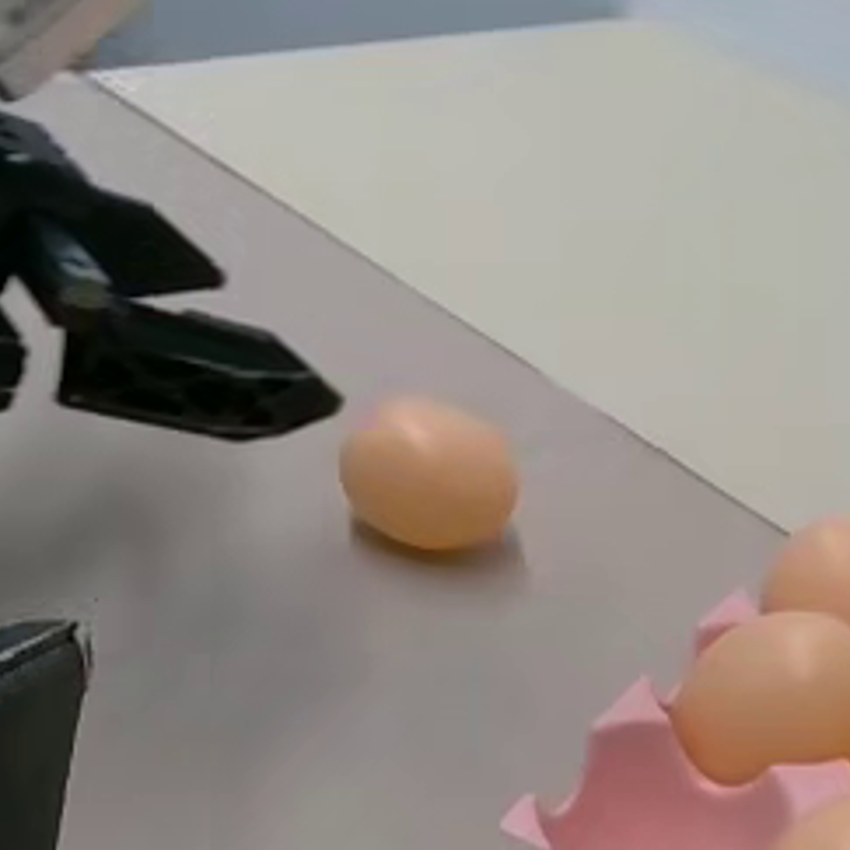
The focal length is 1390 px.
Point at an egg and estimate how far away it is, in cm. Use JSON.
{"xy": [428, 470], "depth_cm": 36.4}
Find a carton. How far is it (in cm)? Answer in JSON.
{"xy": [606, 844], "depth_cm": 27.9}
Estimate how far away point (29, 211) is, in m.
0.32
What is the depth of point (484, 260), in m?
0.57
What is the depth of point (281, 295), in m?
0.53
